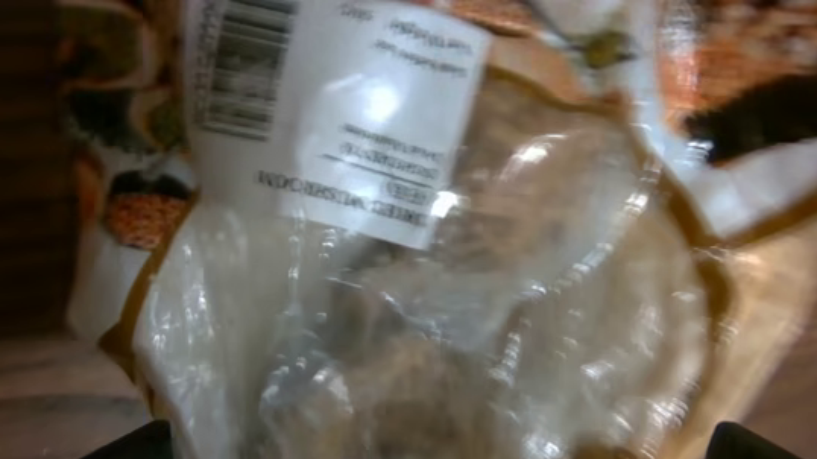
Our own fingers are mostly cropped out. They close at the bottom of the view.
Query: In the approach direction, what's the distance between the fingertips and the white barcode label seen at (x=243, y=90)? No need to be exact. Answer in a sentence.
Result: The white barcode label seen at (x=243, y=90) lies ahead of the gripper tips, along the gripper axis, by 3 cm.
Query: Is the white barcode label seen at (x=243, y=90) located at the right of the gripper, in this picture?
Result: nope
